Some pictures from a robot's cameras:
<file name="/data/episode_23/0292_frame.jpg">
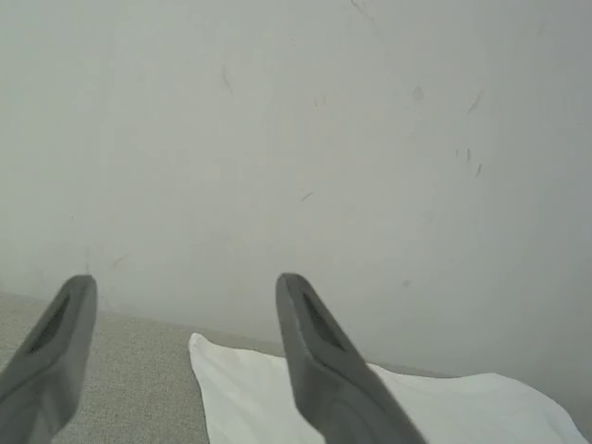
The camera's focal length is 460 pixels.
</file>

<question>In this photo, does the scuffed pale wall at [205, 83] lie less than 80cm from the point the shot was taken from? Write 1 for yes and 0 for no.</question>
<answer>1</answer>
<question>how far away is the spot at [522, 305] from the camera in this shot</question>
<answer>It's 65.9cm away.</answer>
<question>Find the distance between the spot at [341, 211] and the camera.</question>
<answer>The camera is 56.7cm from the spot at [341, 211].</answer>
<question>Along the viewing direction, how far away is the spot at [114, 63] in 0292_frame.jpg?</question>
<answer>The depth is 46.0cm.</answer>
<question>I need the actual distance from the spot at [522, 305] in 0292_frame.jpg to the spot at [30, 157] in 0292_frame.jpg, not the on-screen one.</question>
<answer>roughly 63.7cm</answer>
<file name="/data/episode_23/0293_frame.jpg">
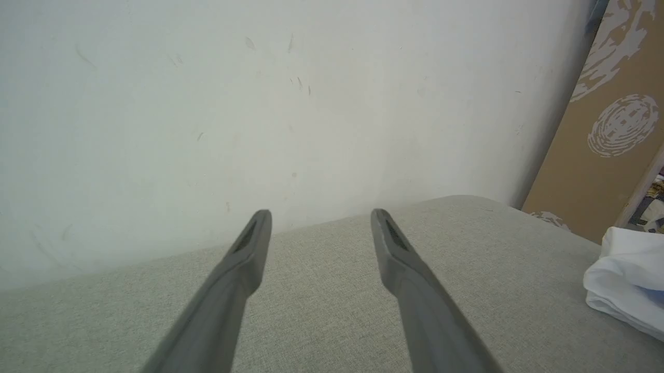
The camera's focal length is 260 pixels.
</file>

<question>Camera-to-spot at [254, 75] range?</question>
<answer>Somewhere near 39.8cm.</answer>
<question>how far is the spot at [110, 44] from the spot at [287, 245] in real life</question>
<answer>That's roughly 33.7cm.</answer>
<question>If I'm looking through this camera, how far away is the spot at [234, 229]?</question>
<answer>Around 48.3cm.</answer>
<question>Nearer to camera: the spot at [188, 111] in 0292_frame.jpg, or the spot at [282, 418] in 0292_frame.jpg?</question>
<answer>The spot at [282, 418] in 0292_frame.jpg, I think.</answer>
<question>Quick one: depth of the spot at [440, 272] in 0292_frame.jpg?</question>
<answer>It's roughly 62.0cm from the lens.</answer>
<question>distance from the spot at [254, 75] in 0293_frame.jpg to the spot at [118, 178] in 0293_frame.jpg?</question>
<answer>Looks like 25.3cm.</answer>
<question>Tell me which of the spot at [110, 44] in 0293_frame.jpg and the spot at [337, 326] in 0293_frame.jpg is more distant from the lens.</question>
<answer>The spot at [110, 44] in 0293_frame.jpg, I'd say.</answer>
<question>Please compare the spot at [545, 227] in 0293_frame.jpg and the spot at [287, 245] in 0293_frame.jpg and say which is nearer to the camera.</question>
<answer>The spot at [287, 245] in 0293_frame.jpg is closer to the camera.</answer>
